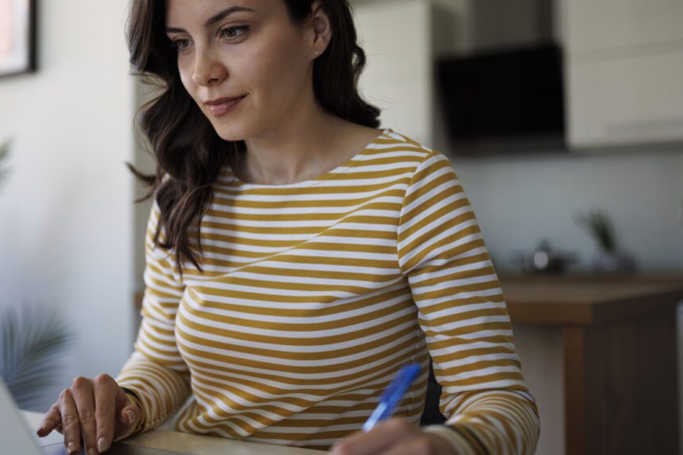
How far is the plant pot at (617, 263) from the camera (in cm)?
367.0
